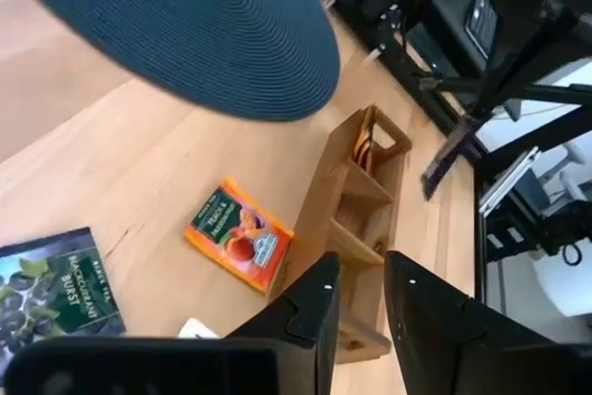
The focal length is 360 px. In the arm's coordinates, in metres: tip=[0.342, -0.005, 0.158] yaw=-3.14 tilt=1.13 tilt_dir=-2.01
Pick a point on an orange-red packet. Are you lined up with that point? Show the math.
Orange-red packet: at (234, 231)
Where the gripper would land if lowered straight down: (153, 351)
Offset right in the picture ≈ 0.034 m
Offset up in the picture ≈ 0.091 m
Picture right, in the arm's axes = (cos(yaw), sin(yaw)) = (cos(-3.14), sin(-3.14)) = (-1.000, -0.002)
Picture up, in the arm's axes = (-sin(yaw), cos(yaw)) = (0.002, -1.000)
Move = offset right * picture right + offset up * picture up = 0.034 * (-1.000, -0.002) + 0.091 * (0.002, -1.000) = (-0.034, -0.091) m
New position = tip + move = (0.342, -0.005) + (-0.034, -0.091) = (0.308, -0.096) m
Length of the move = sqrt((-0.034)^2 + (-0.091)^2) = 0.097 m
Lined up (within 0.02 m)? 0.097 >= 0.02, so no
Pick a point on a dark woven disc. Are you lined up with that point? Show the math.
Dark woven disc: at (239, 54)
Where the gripper would land if lowered straight down: (153, 351)
Offset right in the picture ≈ 0.002 m
Offset up in the picture ≈ 0.281 m
Picture right, in the arm's axes = (cos(yaw), sin(yaw)) = (cos(-3.14), sin(-3.14)) = (-1.000, -0.002)
Picture up, in the arm's axes = (-sin(yaw), cos(yaw)) = (0.002, -1.000)
Move = offset right * picture right + offset up * picture up = 0.002 * (-1.000, -0.002) + 0.281 * (0.002, -1.000) = (-0.001, -0.281) m
New position = tip + move = (0.342, -0.005) + (-0.001, -0.281) = (0.341, -0.286) m
Length of the move = sqrt((-0.001)^2 + (-0.281)^2) = 0.281 m
Lined up (within 0.02 m)? 0.281 >= 0.02, so no
